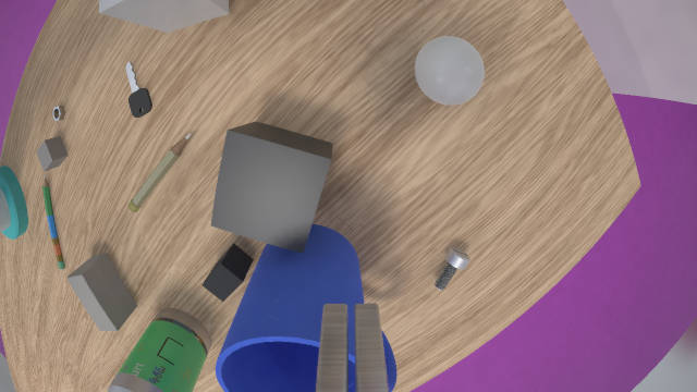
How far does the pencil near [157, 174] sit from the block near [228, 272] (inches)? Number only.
3.5

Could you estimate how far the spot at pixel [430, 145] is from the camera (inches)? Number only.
7.7

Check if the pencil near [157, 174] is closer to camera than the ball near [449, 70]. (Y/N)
N

